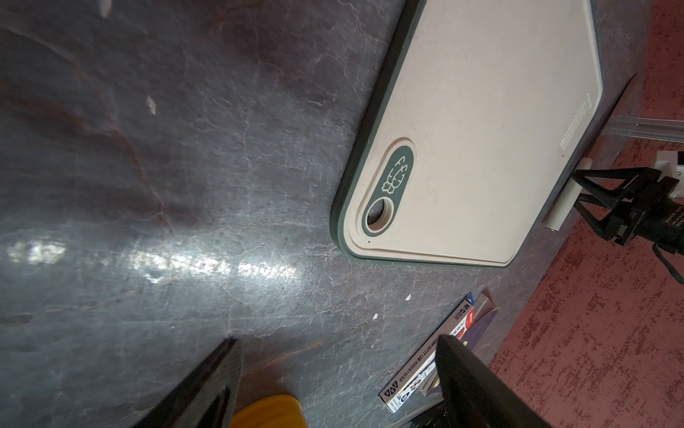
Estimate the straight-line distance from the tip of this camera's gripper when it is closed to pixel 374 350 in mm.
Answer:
201

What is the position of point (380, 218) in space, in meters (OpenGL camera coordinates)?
(0.030, -0.004, -0.179)

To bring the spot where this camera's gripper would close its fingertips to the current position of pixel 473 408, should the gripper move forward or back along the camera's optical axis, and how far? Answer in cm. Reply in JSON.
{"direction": "back", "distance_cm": 2.5}

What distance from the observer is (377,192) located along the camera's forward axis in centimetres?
16.5

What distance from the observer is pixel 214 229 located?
0.406ft

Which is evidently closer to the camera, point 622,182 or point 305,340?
point 305,340

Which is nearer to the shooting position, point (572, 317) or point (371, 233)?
point (371, 233)

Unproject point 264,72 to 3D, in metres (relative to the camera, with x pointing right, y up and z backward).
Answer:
(-0.035, 0.060, -0.110)

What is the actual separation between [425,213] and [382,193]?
0.205ft

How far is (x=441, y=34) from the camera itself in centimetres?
14.8

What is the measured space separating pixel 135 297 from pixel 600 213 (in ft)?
2.23

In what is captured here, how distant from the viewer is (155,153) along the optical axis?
99 mm

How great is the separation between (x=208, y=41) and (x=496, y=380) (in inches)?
5.86

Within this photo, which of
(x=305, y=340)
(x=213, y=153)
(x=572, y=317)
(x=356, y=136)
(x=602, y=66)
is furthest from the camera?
(x=572, y=317)

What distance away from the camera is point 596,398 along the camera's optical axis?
56.7cm

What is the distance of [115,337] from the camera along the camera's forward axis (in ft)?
0.38

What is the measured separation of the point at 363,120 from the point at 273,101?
57mm

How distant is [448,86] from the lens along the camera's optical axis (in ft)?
0.55

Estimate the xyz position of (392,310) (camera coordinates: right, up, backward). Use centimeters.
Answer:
(5.6, -10.0, -25.8)

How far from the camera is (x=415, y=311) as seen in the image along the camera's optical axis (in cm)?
29.0

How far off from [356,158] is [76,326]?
0.511 feet

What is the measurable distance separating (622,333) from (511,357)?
0.25m

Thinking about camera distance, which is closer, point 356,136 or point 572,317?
point 356,136

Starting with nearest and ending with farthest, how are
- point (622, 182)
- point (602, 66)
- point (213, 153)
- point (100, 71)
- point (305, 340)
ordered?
point (100, 71)
point (213, 153)
point (305, 340)
point (602, 66)
point (622, 182)

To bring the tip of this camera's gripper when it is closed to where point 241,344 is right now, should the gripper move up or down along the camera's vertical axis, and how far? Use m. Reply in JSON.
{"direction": "down", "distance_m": 0.033}

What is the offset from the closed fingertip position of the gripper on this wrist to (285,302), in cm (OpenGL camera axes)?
(-3.9, -0.9, -7.4)

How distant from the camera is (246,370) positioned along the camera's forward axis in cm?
17.2
